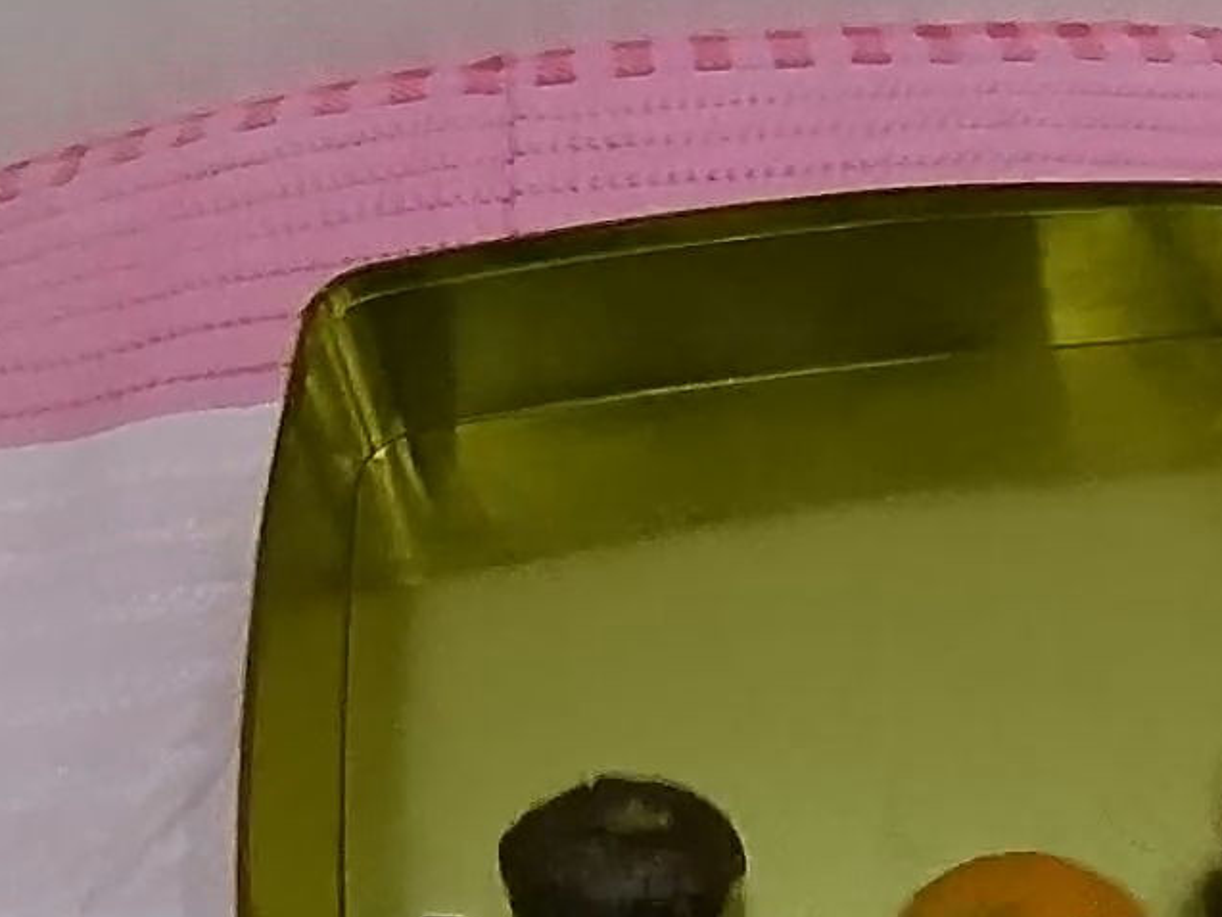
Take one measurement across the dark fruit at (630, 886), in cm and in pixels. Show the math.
Real size ≈ 3.5 cm
Edges: (501, 871), (739, 899)
Size in pixels = √((739 − 501)² + (899 − 871)²) = 240 px
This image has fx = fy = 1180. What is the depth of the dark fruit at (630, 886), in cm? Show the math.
Depth = focal length × real size ÷ size in pixels = 1180 × 3.5 ÷ 240 = 17.2 cm
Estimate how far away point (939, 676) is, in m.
0.220
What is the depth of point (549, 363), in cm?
24.8
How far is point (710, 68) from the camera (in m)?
0.349
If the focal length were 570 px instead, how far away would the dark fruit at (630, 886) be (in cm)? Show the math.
Depth = focal length × real size ÷ size in pixels = 570 × 3.5 ÷ 240 = 8.3 cm
